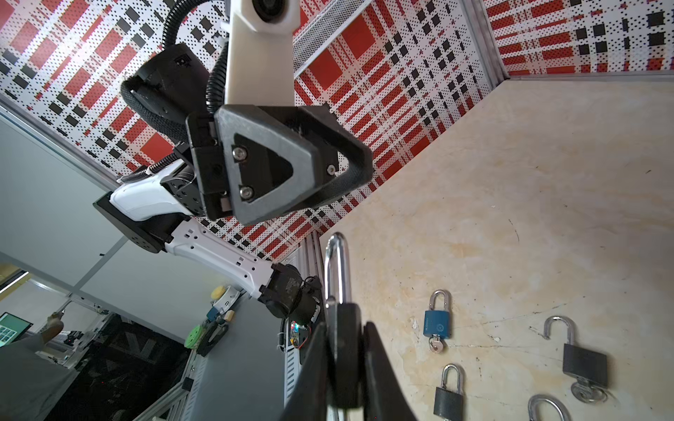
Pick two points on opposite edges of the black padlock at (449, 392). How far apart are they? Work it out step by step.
True size ≈ 3.3 cm
Edges: (435, 392), (462, 392)
Size in the image = 462 - 435 = 27 px
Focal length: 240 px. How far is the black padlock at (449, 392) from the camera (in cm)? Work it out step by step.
Distance = focal length * true size / size in the image = 240 * 3.3 / 27 = 29.3 cm
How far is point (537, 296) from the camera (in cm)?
31.3
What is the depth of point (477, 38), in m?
0.673
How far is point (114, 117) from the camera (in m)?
0.595
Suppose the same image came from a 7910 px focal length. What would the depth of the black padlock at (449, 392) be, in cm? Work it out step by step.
Distance = focal length * true size / size in the image = 7910 * 3.3 / 27 = 966.8 cm
